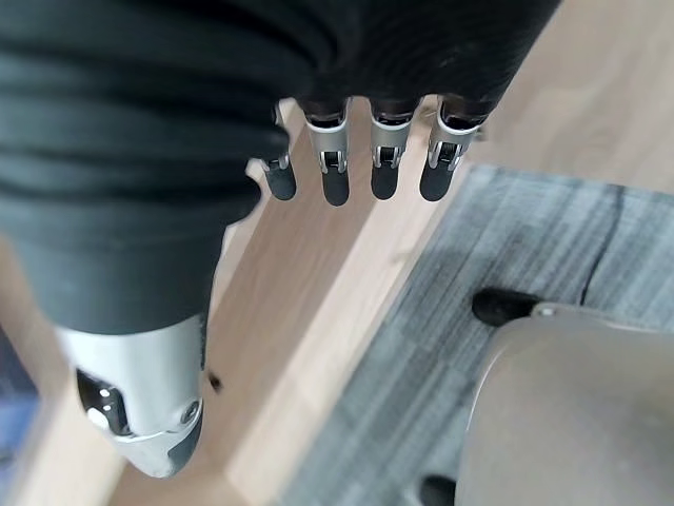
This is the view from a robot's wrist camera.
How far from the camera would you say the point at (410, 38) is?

Depth: 0.058 meters.

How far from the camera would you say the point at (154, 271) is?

Depth: 0.055 meters.

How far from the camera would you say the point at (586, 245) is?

Depth: 0.534 meters.

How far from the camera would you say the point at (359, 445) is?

Depth: 0.655 meters.

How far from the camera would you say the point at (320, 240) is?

Depth: 0.659 meters.

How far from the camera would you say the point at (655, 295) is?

Depth: 0.489 meters.

